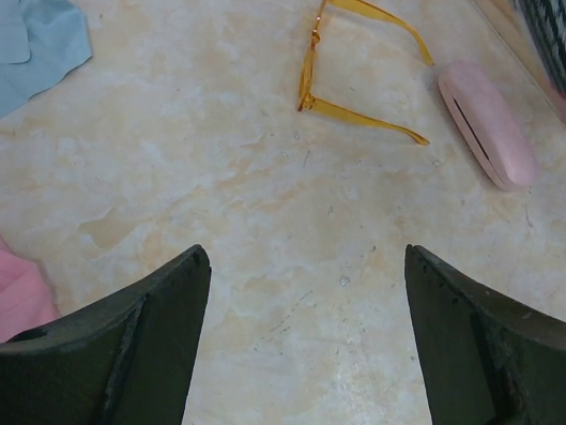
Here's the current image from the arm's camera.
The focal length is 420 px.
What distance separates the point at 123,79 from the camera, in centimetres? 38.1 cm
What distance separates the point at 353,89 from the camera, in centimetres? 44.2 cm
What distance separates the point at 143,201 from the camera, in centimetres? 35.0 cm
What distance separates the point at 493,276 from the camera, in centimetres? 41.0 cm
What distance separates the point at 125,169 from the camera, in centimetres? 35.5 cm
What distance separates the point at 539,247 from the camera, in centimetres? 43.6 cm
